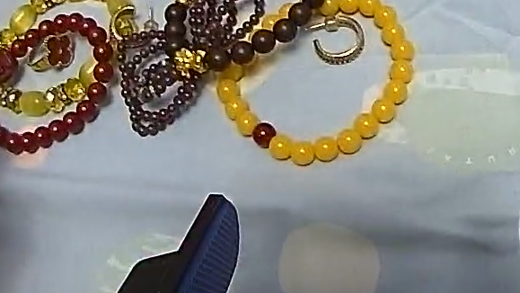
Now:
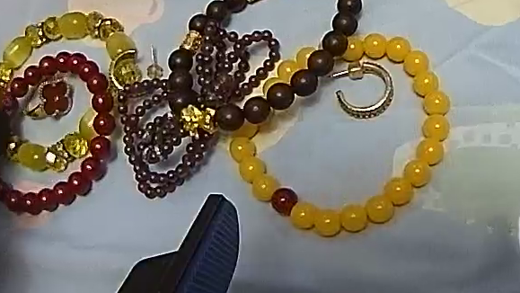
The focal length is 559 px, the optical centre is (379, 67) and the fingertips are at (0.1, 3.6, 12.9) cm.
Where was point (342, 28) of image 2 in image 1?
out of view
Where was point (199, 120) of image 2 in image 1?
[191, 61]
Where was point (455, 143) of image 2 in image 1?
[418, 85]
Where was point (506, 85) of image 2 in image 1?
[465, 37]
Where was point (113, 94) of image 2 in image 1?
[112, 45]
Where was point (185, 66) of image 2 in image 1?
[179, 17]
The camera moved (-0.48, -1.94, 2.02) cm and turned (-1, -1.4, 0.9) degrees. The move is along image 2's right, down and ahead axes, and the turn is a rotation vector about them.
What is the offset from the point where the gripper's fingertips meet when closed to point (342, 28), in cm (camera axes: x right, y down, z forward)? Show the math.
Match in image 1: out of view, so can't triangulate
Estimated depth ~ 17.3 cm
Right of the camera = (x - centre x) * depth / focal length = (342 - 379) * 17.3 / 559 = -1.1 cm
Down from the camera = (y - centre y) * depth / focal length = (28 - 67) * 17.3 / 559 = -1.2 cm
From the fingertips = (right, down, depth) - fingertips = (-1.1, -1.2, 17.3) - (0.1, 3.6, 12.9) = (-1.2, -4.8, 4.4) cm
Is that point where the fingertips would close? no
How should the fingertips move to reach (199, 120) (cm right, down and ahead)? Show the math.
Match in image 1: (191, 61)
Lens distortion: small
With the camera's turn undone = (191, 61) rotated by (1, 1.4, -0.9) degrees = (206, 54)
Shift in y = 54 - 120 = -66 px
Pixels from centre = 54 - 67 = -13 px
Depth = (focal length * move down - pixels from centre * move ahead) / shift = (559 * (-1.94) - (-13) * 2.02) / (-66) = (-1084.46 - (-26.26)) / (-66) = -1058.2 / (-66) = 16.0 cm
Right of the camera ~ -5.3 cm
Down from the camera ~ 1.6 cm
From the fingertips = (right, down, depth) - fingertips = (-5.3, 1.6, 16.0) - (0.1, 3.6, 12.9) = (-5.4, -2.0, 3.1) cm
Is that point where the fingertips would close? no
